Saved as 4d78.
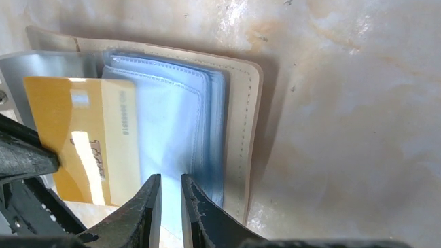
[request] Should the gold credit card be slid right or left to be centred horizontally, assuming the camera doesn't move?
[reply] right
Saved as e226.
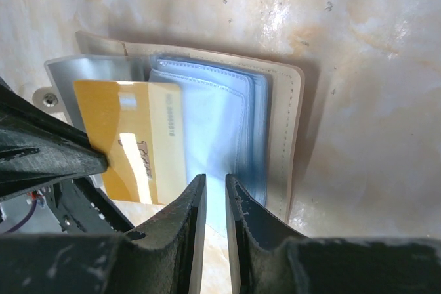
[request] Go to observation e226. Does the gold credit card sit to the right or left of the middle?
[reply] left
